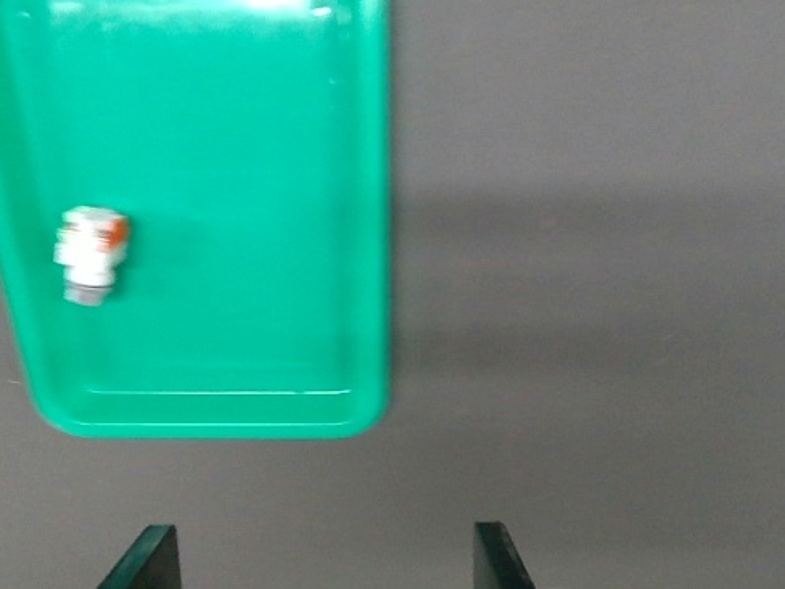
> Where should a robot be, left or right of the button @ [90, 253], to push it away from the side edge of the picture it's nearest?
left
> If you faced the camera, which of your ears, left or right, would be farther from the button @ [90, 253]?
left
